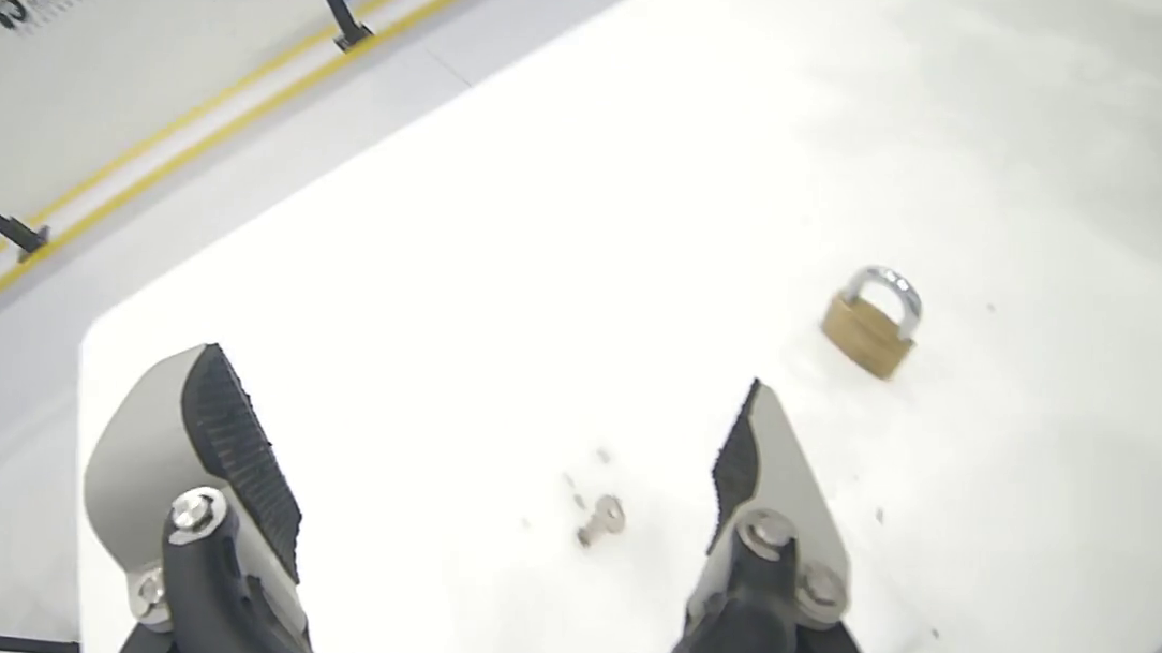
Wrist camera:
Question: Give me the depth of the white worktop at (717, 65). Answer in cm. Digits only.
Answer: 42.1

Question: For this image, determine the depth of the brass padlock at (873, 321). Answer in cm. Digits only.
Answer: 25.5

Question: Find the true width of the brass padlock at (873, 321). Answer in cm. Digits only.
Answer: 4.2

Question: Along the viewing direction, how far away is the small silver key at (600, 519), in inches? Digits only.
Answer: 10.7

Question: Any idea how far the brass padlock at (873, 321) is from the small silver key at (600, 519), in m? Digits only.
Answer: 0.173

